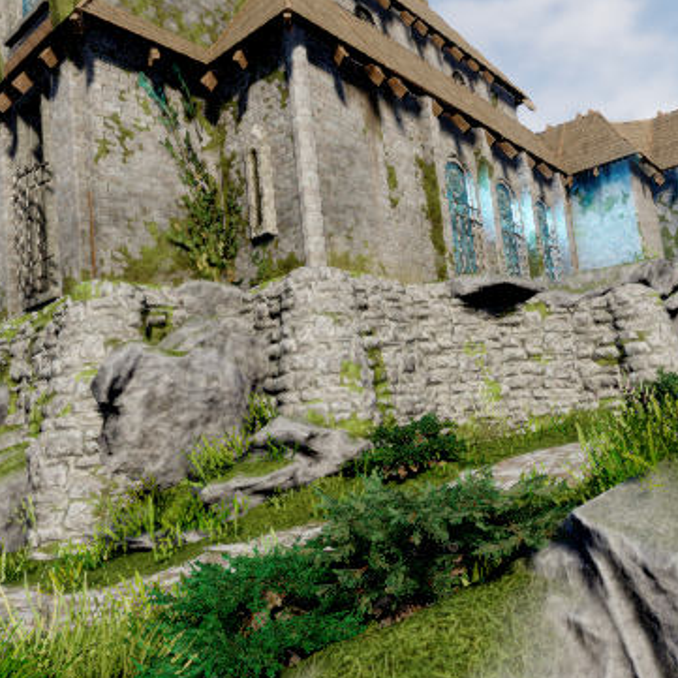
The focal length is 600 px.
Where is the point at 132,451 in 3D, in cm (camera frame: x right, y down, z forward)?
(-354, 200, 1146)

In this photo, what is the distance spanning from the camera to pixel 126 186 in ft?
47.0

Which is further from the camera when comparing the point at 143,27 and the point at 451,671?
the point at 143,27

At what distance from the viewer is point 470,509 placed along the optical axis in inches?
205

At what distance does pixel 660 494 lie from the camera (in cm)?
418

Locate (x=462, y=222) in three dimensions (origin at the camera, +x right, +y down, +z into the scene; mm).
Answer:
(3994, -3697, 18667)

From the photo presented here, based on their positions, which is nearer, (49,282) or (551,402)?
(551,402)

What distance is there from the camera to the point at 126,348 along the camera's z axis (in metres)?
11.5

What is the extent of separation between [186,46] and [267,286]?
664cm

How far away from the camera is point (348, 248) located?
1458 cm

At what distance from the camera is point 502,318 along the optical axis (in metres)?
15.9

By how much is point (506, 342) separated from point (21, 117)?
1361cm

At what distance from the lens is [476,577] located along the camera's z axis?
537cm

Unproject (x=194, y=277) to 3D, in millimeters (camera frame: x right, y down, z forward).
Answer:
(-3296, -1476, 15143)

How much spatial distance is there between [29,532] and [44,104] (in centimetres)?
1003

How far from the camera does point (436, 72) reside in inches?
834

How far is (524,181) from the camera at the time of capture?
70.7ft

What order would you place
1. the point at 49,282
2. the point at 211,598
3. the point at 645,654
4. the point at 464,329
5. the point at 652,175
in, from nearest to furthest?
the point at 645,654 < the point at 211,598 < the point at 464,329 < the point at 49,282 < the point at 652,175

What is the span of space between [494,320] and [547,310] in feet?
4.76

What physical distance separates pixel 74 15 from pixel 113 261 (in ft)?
16.5

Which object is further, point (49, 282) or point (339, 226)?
point (49, 282)

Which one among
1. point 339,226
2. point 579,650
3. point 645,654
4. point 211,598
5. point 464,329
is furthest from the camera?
point 464,329

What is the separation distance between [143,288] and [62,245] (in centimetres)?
229
